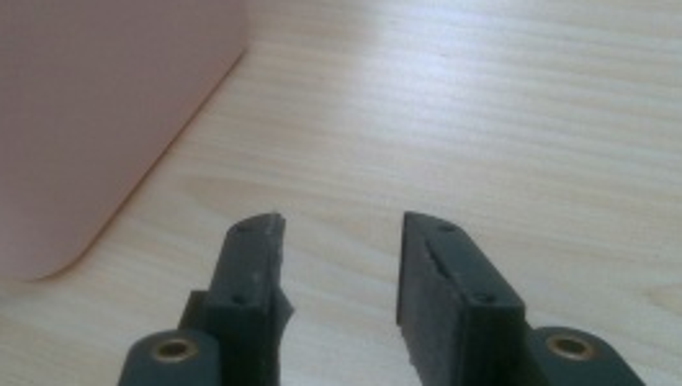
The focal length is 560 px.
the point at column 145, row 366 vs the point at column 176, row 137 nearer: point at column 145, row 366
the point at column 487, row 47 vs the point at column 636, row 271 nearer: point at column 636, row 271
the point at column 477, row 286 vs the point at column 461, row 171 nearer: point at column 477, row 286
sensor-to-point at column 657, row 243 distance (centimeters): 17.5
the point at column 145, row 366–the point at column 176, row 137 distance (centimeters): 15.5
